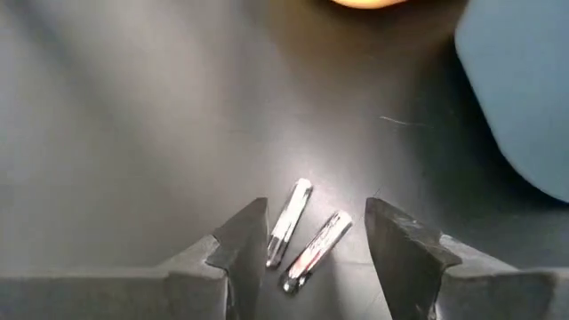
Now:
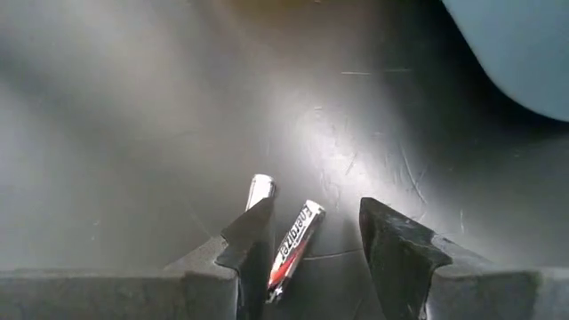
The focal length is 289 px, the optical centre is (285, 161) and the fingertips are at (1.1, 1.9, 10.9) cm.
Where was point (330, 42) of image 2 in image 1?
[369, 92]
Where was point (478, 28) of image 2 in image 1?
[497, 107]
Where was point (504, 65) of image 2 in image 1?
[515, 139]
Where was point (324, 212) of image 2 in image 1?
[351, 223]
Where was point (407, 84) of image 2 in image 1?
[432, 139]
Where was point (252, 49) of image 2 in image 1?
[298, 84]
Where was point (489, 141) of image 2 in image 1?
[493, 202]
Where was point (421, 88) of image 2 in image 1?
[443, 145]
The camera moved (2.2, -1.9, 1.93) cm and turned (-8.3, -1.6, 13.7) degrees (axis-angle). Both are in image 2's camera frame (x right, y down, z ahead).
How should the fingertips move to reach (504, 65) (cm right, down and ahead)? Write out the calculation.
In image 1: (515, 139)
Lens distortion: small
Without the rotation = (515, 139) rotated by (8.3, 1.6, -13.7) degrees = (520, 37)
Shift in y = 37 - 65 = -28 px
Pixels from centre = 37 - 161 = -124 px
Depth = (focal length · move down - pixels from centre · move ahead) / shift = (289 · (-1.9) - (-124) · 1.93) / (-28) = (-549.1 - (-239.32)) / (-28) = -309.78 / (-28) = 11.1 cm
Right of the camera = (x - centre x) · depth / focal length = (504 - 285) · 11.1 / 289 = 8.4 cm
Down from the camera = (y - centre y) · depth / focal length = (65 - 161) · 11.1 / 289 = -3.7 cm
Offset = (right, down, depth) - fingertips = (8.4, -3.7, 11.1) - (1.1, 1.9, 10.9) = (7.3, -5.6, 0.2) cm
Between the fingers? no
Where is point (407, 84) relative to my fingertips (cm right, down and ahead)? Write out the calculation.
In image 1: (432, 139)
Lens distortion: small
Without the rotation = (432, 139) rotated by (8.3, 1.6, -13.7) degrees = (432, 59)
Shift in x = 432 - 407 = 25 px
Pixels from centre = 432 - 285 = 147 px
Depth = (focal length · move right - pixels from centre · move ahead) / shift = (289 · 2.2 - 147 · 1.93) / 25 = (635.8 - 283.71) / 25 = 352.09 / 25 = 14.1 cm
Right of the camera = (x - centre x) · depth / focal length = (407 - 285) · 14.1 / 289 = 6.0 cm
Down from the camera = (y - centre y) · depth / focal length = (84 - 161) · 14.1 / 289 = -3.8 cm
Offset = (right, down, depth) - fingertips = (6.0, -3.8, 14.1) - (1.1, 1.9, 10.9) = (4.9, -5.7, 3.2) cm
Between the fingers? no
